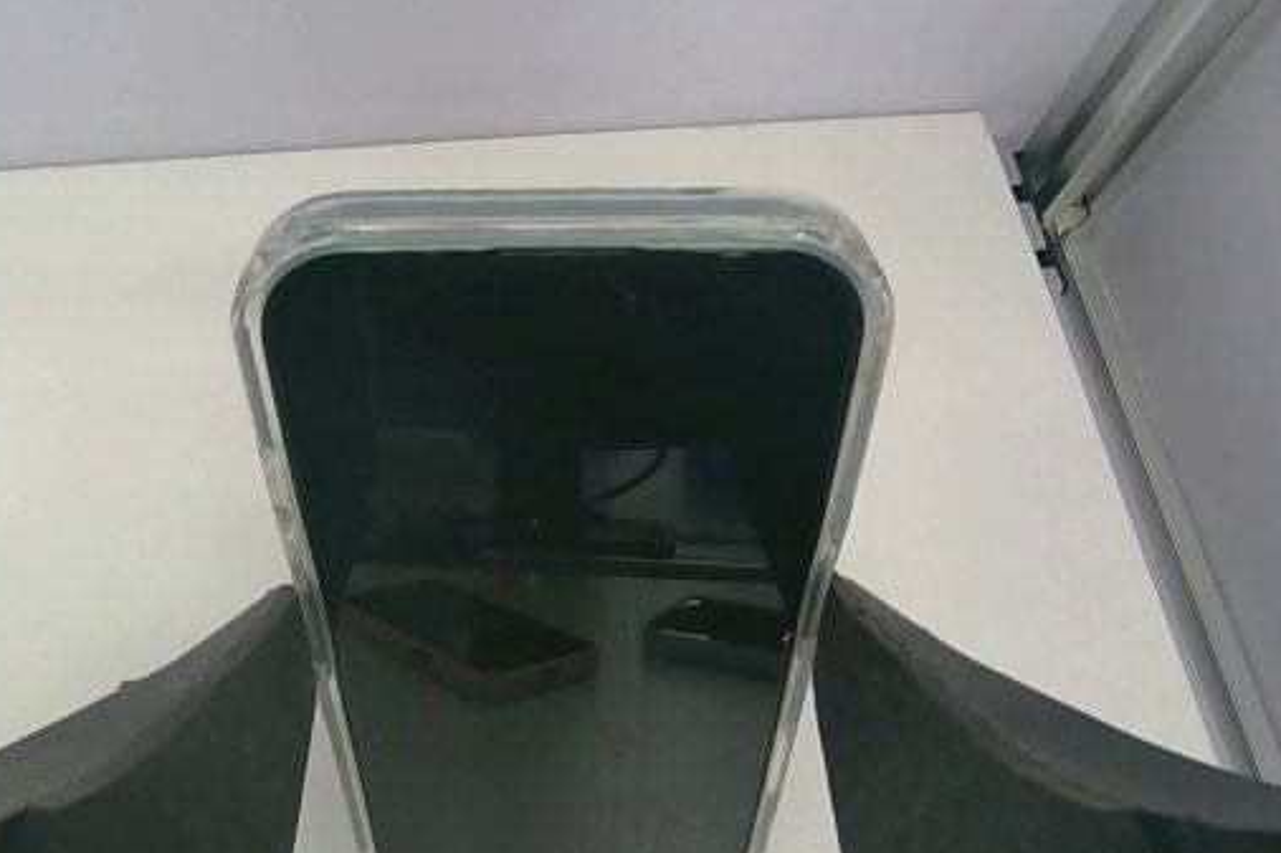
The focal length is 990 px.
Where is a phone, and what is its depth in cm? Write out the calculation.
Pixel: (464, 641)
Opposite edges: (349, 594), (562, 683)
Span in pixels = √((562 − 349)² + (683 − 594)²) = 231 px
Actual span ≈ 3.4 cm
Depth = focal length × actual span ÷ span in pixels = 990 × 3.4 ÷ 231 = 14.6 cm
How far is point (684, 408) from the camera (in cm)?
11.8
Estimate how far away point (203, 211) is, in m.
0.326
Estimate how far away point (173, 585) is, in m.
0.277
